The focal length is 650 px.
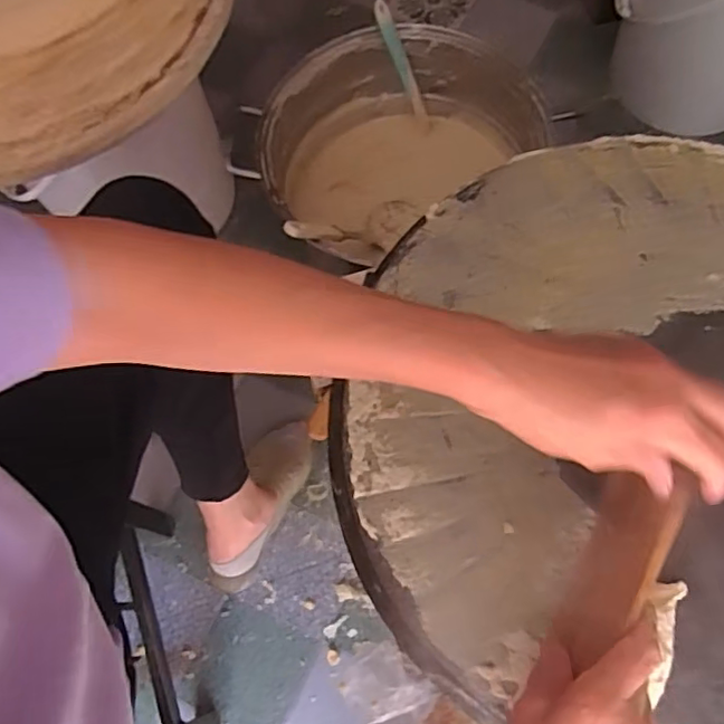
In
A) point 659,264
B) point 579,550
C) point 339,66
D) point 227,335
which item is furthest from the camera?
point 339,66

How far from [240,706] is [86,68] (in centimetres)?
72.2

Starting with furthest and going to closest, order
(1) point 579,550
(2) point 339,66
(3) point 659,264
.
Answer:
(2) point 339,66 → (3) point 659,264 → (1) point 579,550

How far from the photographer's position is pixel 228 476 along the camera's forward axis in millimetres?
748

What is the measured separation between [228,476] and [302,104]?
54.7 cm

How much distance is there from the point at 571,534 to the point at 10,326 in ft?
1.13

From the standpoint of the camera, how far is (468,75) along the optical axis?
3.164 feet

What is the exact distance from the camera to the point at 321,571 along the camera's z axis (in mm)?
863

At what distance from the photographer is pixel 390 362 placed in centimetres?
31.6

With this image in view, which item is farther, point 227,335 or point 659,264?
point 659,264

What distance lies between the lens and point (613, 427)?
0.30m

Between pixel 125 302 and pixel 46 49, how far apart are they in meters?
0.38

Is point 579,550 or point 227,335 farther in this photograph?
point 579,550

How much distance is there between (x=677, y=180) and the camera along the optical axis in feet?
1.74

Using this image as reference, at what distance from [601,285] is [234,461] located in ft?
1.48

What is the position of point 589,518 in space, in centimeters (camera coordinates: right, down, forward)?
(15.8, 11.0, 42.2)

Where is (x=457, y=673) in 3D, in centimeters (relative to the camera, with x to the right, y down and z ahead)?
(6.5, 20.8, 40.7)

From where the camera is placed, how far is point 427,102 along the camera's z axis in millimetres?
1028

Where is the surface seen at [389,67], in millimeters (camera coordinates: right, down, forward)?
(48, -421, 989)

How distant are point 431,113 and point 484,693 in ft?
2.88

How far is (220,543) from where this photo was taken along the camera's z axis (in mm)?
799

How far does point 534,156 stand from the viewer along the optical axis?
555 millimetres
